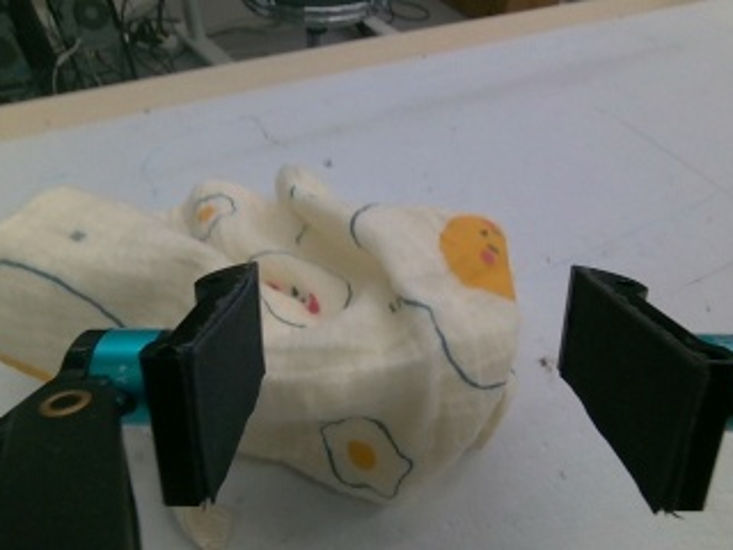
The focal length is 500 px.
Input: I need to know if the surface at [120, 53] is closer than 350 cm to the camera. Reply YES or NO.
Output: YES
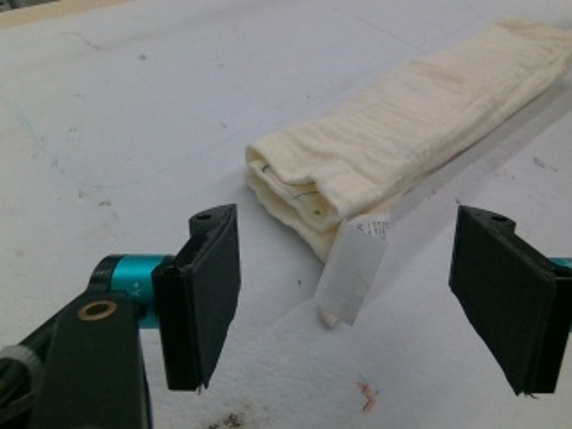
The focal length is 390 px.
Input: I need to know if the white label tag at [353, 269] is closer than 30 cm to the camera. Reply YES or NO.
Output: YES
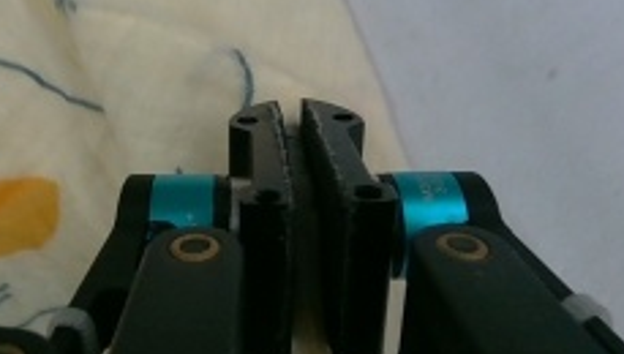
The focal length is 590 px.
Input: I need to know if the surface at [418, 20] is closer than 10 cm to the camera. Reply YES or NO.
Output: NO
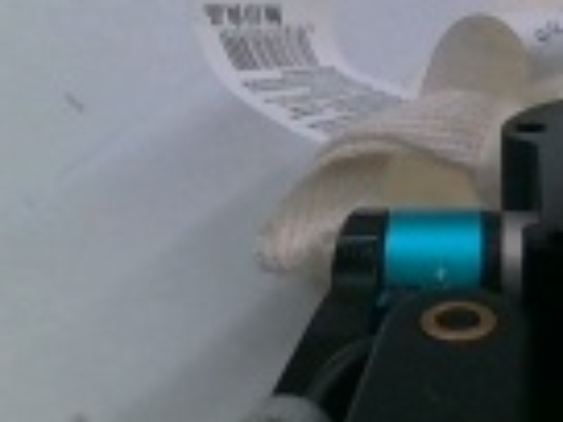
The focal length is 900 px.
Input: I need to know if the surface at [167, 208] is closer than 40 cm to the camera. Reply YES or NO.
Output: YES
